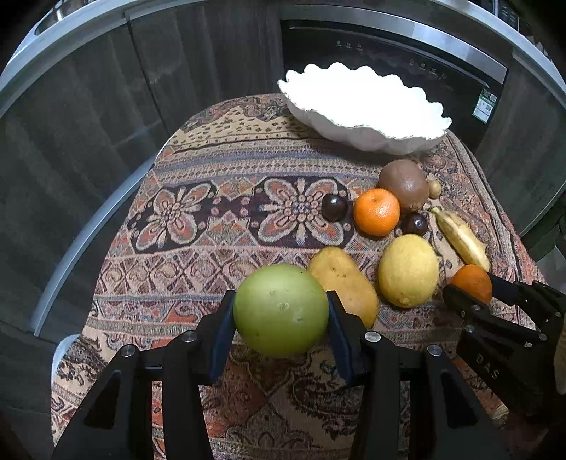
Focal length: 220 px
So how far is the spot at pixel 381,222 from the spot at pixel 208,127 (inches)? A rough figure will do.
About 13 in.
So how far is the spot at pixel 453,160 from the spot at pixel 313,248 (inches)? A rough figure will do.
About 12 in.
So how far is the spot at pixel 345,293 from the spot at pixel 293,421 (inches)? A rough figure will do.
About 4 in.
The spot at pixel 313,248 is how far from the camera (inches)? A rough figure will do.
That's 8 in.
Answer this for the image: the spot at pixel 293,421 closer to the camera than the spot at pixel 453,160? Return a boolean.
true
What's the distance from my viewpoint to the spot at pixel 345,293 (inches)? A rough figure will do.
Roughly 6 in from the viewpoint.
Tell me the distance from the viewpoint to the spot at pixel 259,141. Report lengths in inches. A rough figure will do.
12 in, roughly.
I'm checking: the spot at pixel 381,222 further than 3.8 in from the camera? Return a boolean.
true
